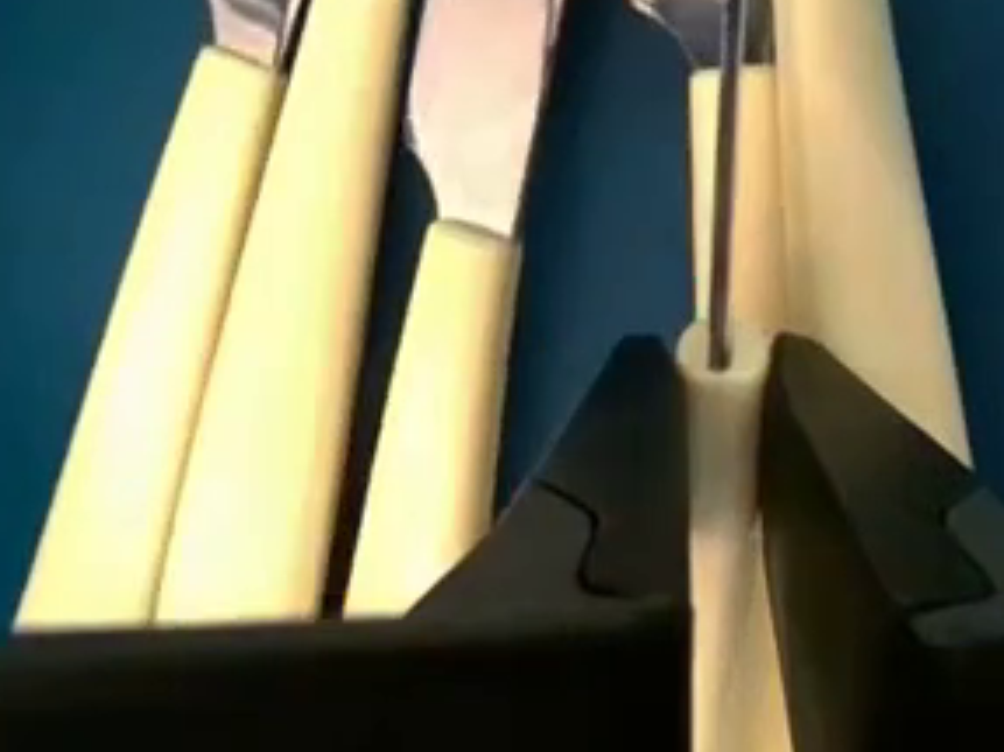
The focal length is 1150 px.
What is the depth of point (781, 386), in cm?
9.3
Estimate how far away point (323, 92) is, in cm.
13.2
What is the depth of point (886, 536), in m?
0.07
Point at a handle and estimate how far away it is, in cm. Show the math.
Position in the image: (260, 487)
Edges: (235, 281), (365, 307)
Apparent span = √((365 − 235)² + (307 − 281)²) = 133 px
True span ≈ 1.5 cm
Distance from the camera = focal length × true span ÷ apparent span = 1150 × 1.5 ÷ 133 = 13.0 cm
